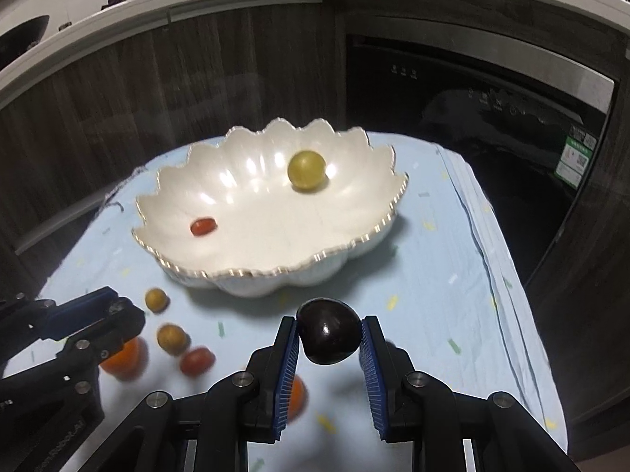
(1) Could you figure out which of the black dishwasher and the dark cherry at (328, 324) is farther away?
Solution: black dishwasher
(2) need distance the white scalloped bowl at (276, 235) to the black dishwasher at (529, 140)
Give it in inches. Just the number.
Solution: 15.4
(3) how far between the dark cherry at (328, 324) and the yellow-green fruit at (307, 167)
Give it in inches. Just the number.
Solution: 10.1
